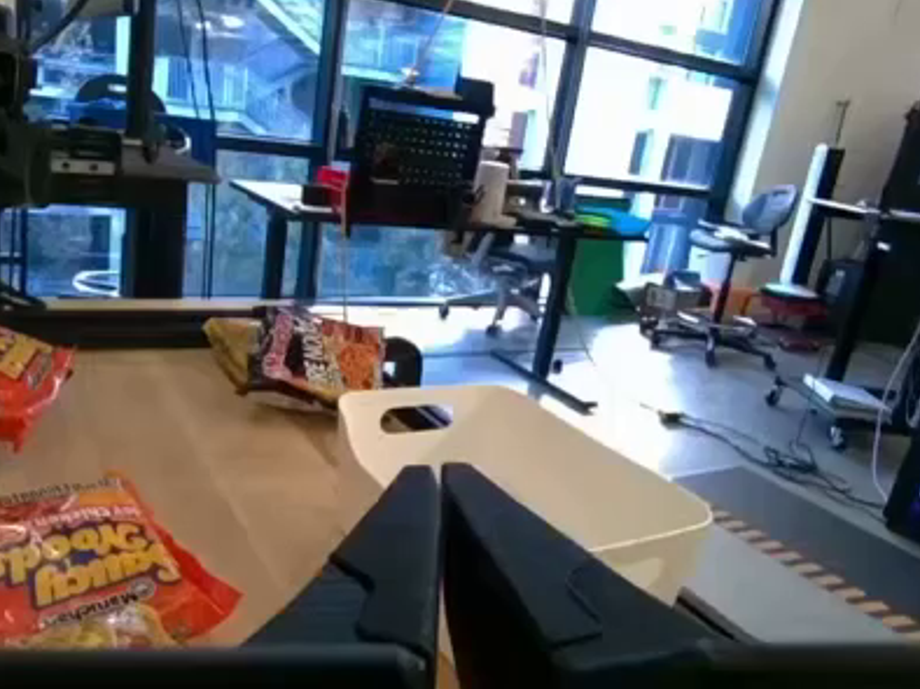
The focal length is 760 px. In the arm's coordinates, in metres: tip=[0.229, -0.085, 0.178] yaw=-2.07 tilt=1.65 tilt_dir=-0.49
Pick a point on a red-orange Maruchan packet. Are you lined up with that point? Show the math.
Red-orange Maruchan packet: pixel (45, 568)
Spot straight below the gripper: below the image
Offset right in the image ≈ -0.138 m
Offset up in the image ≈ 0.198 m
Image right, in the arm's axes = (cos(yaw), sin(yaw)) = (cos(-2.07), sin(-2.07)) = (-0.479, -0.878)
Image up, in the arm's axes = (-sin(yaw), cos(yaw)) = (0.878, -0.479)
Move = offset right × image right + offset up × image up = -0.138 × (-0.479, -0.878) + 0.198 × (0.878, -0.479) = (0.240, 0.026) m
Target = tip + move = (0.229, -0.085) + (0.240, 0.026) = (0.469, -0.059) m
Distance to move = √(0.240² + 0.026²) = 0.241 m
Lined up (within 0.02 m)? 0.241 ≥ 0.02, so no
